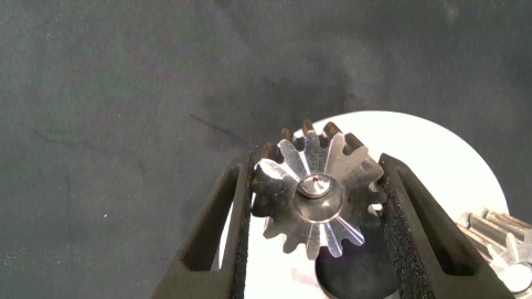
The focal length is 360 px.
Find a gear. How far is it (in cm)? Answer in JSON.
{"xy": [318, 174], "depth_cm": 11.1}
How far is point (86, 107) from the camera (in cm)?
15.3
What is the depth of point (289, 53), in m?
0.155
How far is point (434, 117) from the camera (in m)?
0.164
